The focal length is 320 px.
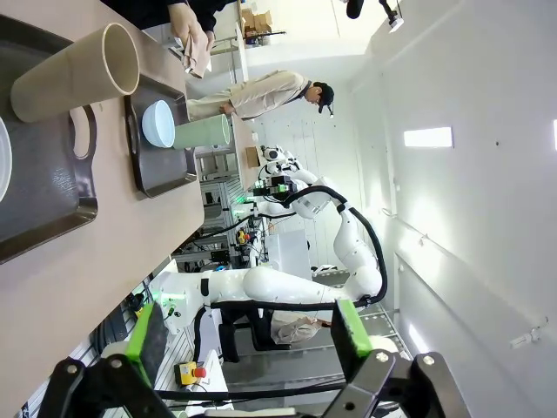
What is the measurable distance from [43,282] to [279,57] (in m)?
4.072

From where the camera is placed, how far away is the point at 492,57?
1526 millimetres

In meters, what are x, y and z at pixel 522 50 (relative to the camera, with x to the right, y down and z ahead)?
(1.449, -0.956, 1.217)

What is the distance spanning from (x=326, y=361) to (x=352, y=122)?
3.608 metres

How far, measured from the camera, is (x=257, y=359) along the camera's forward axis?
390.4 centimetres

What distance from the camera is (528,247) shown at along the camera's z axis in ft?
4.854

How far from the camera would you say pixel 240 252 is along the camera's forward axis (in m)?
2.525

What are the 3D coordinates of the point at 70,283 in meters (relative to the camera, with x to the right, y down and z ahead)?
(-0.291, 0.098, 0.385)

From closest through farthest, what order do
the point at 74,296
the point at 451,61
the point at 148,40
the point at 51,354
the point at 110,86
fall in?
1. the point at 110,86
2. the point at 51,354
3. the point at 74,296
4. the point at 148,40
5. the point at 451,61

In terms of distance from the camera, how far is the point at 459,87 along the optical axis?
201.1 cm

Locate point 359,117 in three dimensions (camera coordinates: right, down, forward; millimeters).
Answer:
(1397, -1561, 4716)

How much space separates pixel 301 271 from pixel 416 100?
2.025 m

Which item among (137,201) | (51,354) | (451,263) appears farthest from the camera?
(451,263)

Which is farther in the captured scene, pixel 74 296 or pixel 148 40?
pixel 148 40

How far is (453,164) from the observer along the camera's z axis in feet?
7.605

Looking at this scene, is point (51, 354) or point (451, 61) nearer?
point (51, 354)

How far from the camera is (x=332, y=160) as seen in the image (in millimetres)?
5028

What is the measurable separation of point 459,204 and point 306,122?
314.5cm

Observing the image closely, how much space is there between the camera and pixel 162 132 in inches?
26.80

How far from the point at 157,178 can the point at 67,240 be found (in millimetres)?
372

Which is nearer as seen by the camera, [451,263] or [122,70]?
[122,70]

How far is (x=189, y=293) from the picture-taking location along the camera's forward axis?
0.962m

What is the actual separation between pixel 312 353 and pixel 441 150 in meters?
2.906
